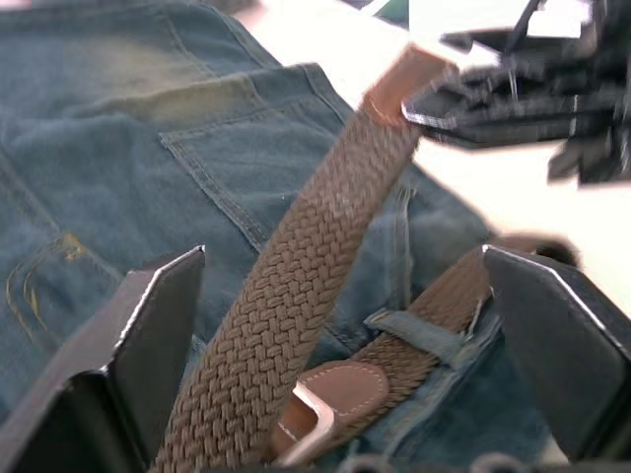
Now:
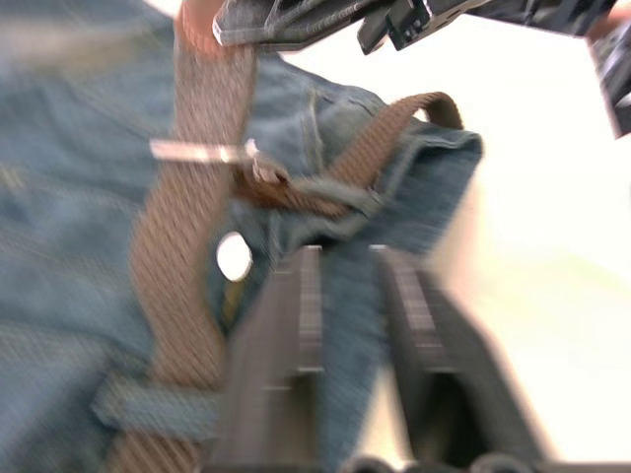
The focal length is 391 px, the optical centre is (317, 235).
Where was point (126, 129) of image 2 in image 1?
[203, 199]
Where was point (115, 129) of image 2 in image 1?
[192, 196]
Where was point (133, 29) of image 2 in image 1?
[235, 69]
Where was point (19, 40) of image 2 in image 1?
[121, 65]
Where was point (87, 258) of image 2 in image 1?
hidden
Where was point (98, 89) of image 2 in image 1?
[184, 138]
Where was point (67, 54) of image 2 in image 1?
[163, 89]
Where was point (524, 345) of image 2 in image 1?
out of view
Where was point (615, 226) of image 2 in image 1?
out of view
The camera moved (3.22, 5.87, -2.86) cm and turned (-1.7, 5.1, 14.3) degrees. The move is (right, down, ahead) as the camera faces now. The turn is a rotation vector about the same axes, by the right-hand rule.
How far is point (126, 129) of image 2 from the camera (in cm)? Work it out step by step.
Match in image 1: (203, 199)
Lens distortion: small
Corrected for the turn = (203, 199) rotated by (1.7, -5.1, -14.3) degrees = (157, 221)
Parallax in y = 221 − 129 = 92 px
Pixels from centre = 221 − 235 = -14 px
Depth = (focal length × move down − pixels from centre × move ahead) / parallax = (391 × 5.87 − (-14) × (-2.86)) / 92 = (2295.17 − 40.04) / 92 = 2255.13 / 92 = 24.5 cm
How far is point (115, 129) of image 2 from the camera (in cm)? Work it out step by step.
Match in image 1: (192, 196)
Lens distortion: small
Corrected for the turn = (192, 196) rotated by (1.7, -5.1, -14.3) degrees = (145, 221)
Parallax in y = 221 − 129 = 92 px
Pixels from centre = 221 − 235 = -14 px
Depth = (focal length × move down − pixels from centre × move ahead) / parallax = (391 × 5.87 − (-14) × (-2.86)) / 92 = (2295.17 − 40.04) / 92 = 2255.13 / 92 = 24.5 cm
